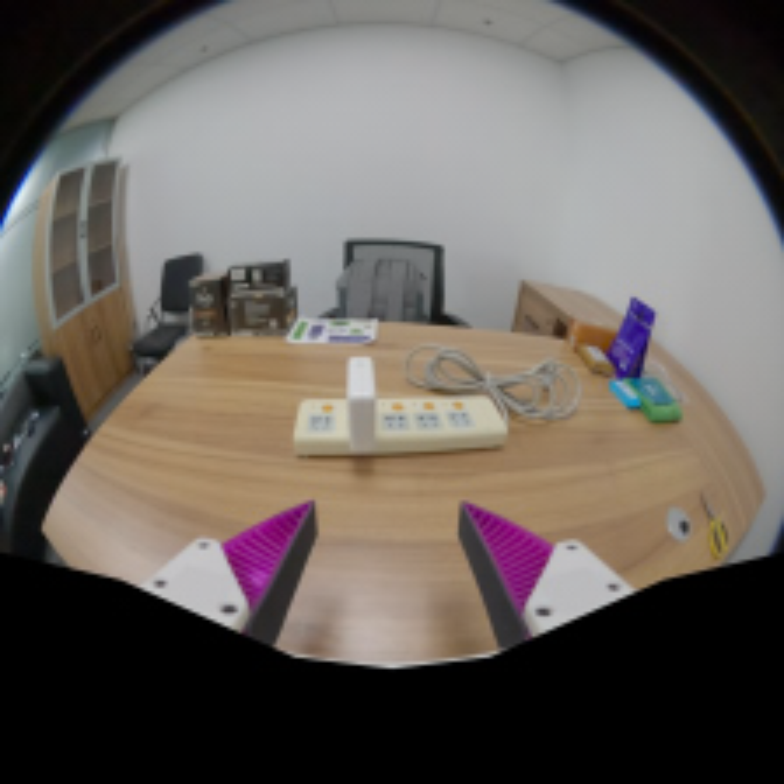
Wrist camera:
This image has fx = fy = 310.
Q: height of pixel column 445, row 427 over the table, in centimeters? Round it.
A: About 3 cm
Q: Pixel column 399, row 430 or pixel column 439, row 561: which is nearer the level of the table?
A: Pixel column 439, row 561
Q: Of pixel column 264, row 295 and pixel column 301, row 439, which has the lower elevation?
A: Pixel column 301, row 439
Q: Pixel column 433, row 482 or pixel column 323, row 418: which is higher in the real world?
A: Pixel column 323, row 418
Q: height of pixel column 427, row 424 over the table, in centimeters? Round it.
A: About 3 cm
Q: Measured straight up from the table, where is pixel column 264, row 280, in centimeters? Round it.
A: About 13 cm
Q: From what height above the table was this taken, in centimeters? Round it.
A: About 27 cm
